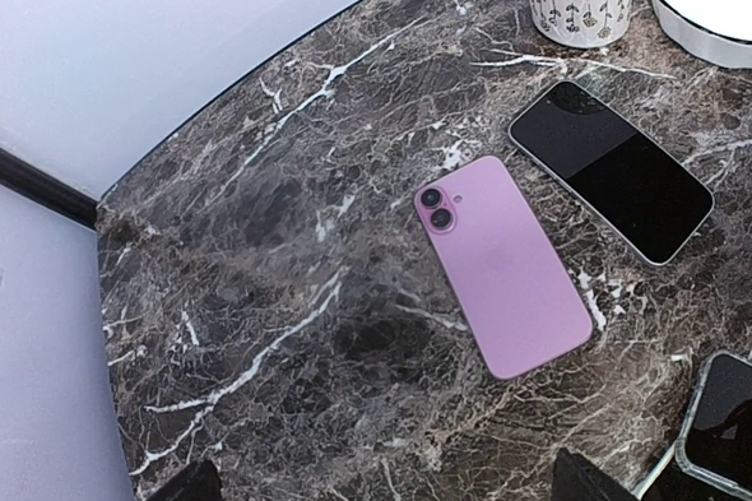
Prompt: Gripper shoves the purple phone at (502,267) sideways, camera view: which way does it go, right or left?
Response: right

Prompt: Which of the gripper's sides, right or left, faces the bare black phone at (611,168) from the wrist camera's view?
Response: right

Prompt: Should a person facing the camera turn right to look at the purple phone at (502,267)?
Response: no

